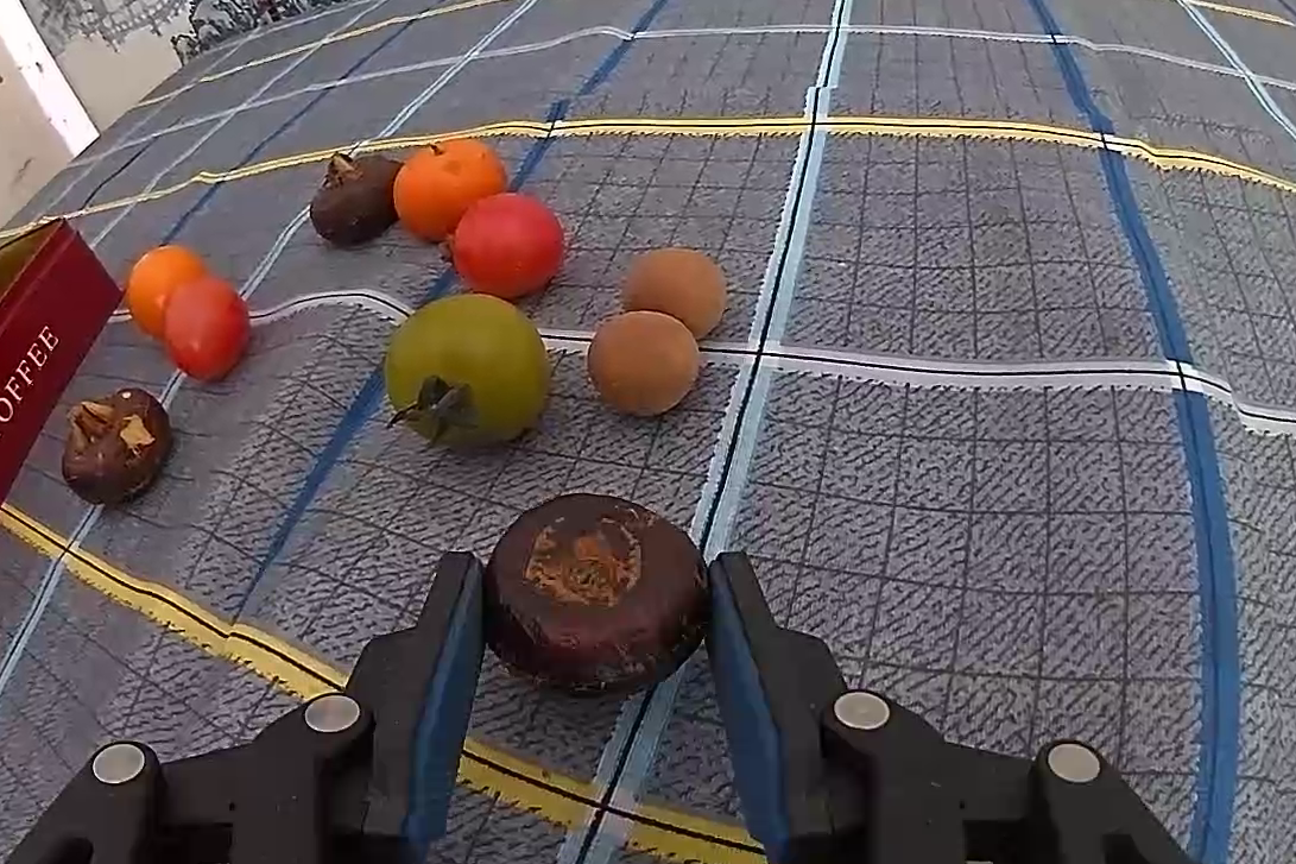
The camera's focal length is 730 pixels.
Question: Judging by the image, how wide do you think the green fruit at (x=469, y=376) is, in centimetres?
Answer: Best guess: 3.8 cm.

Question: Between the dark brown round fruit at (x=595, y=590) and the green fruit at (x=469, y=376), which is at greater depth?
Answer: The green fruit is deeper.

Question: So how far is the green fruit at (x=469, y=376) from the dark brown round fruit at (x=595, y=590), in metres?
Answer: Approximately 0.063 m.

